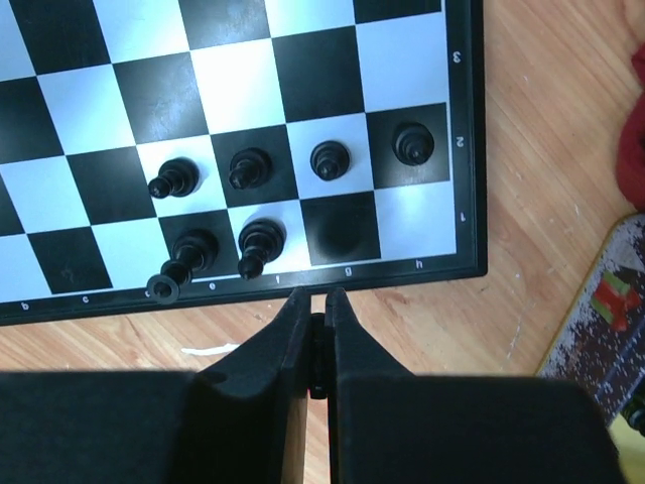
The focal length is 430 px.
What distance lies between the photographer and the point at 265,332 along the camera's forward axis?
10.1cm

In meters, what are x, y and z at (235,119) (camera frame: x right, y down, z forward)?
(-0.034, -0.049, 0.173)

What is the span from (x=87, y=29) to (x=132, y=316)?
0.137 meters

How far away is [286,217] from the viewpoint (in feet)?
0.613

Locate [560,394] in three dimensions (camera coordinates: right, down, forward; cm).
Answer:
(1.8, 1.2, 3.2)

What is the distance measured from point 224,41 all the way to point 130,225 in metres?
0.088

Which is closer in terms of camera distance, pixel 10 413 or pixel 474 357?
pixel 10 413

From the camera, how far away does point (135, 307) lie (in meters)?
0.209

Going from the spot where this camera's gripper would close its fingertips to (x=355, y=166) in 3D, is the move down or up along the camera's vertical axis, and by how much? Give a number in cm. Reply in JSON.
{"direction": "up", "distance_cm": 4.9}

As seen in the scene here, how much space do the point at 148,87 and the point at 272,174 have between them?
5.8 centimetres

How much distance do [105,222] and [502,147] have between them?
0.177 meters

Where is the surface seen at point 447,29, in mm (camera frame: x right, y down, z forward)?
(46, -77, 155)

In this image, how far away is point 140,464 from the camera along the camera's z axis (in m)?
0.030

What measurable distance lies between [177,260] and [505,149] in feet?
0.479

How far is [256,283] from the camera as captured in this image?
20.0 cm

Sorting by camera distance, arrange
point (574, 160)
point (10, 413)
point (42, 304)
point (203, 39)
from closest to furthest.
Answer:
point (10, 413) < point (203, 39) < point (574, 160) < point (42, 304)

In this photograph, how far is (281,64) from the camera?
16.4 centimetres

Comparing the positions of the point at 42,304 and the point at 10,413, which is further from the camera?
the point at 42,304

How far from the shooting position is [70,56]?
0.553ft

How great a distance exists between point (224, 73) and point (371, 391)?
0.159 metres

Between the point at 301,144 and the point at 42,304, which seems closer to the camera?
the point at 301,144

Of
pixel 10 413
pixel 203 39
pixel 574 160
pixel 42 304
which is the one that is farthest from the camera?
pixel 42 304

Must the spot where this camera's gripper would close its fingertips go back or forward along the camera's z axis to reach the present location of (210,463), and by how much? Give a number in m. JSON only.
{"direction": "back", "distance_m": 0.110}

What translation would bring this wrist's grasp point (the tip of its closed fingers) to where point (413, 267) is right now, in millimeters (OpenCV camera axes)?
(41, -7, 43)

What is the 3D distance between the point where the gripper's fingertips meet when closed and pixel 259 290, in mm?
60

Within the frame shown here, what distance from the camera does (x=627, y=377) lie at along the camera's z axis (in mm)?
166

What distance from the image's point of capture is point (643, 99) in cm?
16.5
